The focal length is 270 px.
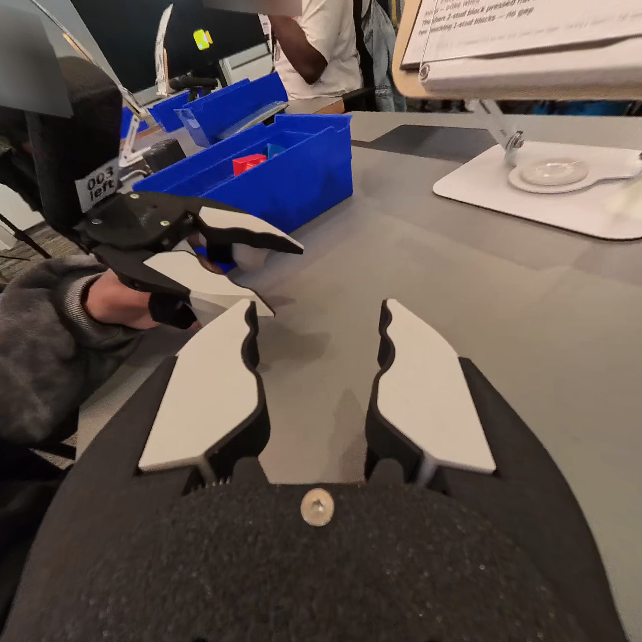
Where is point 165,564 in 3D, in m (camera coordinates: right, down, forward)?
(-0.025, 0.038, 0.042)

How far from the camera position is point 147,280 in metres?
0.17

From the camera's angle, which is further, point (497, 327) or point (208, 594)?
point (497, 327)

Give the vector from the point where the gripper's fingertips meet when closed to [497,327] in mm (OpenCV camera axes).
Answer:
(141, 15, 71)

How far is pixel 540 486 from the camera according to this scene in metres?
0.06

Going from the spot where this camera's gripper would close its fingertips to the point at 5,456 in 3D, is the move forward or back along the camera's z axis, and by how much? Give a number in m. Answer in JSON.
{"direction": "forward", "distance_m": 0.148}

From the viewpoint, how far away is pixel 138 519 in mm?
51

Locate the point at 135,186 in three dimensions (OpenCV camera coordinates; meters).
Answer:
(-0.291, -0.211, 0.423)

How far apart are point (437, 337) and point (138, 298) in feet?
0.79

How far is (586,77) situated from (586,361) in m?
0.19

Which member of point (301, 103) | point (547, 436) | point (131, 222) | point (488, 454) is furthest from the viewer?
point (301, 103)

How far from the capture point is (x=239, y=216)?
234 mm

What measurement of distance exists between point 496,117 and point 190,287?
0.39m

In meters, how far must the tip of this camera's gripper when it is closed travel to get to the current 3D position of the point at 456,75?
0.26

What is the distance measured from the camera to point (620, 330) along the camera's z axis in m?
0.19

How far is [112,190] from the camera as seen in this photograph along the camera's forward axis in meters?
0.20

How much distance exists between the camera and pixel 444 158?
16.87 inches

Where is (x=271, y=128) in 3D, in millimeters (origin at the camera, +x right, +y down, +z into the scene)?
(-89, -349, 487)

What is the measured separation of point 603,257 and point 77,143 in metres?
0.39

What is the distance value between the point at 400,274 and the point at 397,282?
0.041 feet

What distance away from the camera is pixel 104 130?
16.2cm

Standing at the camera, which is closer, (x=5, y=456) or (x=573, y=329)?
(x=573, y=329)

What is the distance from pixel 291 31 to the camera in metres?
0.96

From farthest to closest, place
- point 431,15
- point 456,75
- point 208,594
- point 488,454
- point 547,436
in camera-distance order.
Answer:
point 431,15 → point 456,75 → point 547,436 → point 488,454 → point 208,594

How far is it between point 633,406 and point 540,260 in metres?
0.14

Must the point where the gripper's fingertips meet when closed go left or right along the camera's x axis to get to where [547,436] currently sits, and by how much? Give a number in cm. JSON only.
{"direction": "right", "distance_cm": 13.4}

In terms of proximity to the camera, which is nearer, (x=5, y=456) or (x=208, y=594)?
(x=208, y=594)
